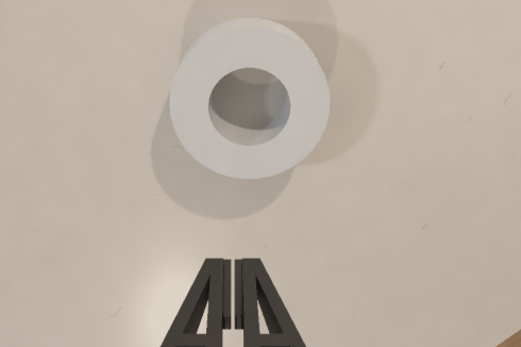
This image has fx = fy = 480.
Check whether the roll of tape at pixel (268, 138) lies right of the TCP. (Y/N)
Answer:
Y
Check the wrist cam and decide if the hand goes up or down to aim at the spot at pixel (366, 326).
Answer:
Down
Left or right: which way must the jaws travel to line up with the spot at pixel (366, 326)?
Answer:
Right
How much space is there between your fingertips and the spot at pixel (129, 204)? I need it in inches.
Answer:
4.7 inches
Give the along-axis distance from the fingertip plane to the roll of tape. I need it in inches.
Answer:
3.2 inches
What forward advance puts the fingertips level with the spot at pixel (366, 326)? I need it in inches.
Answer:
3.8 inches
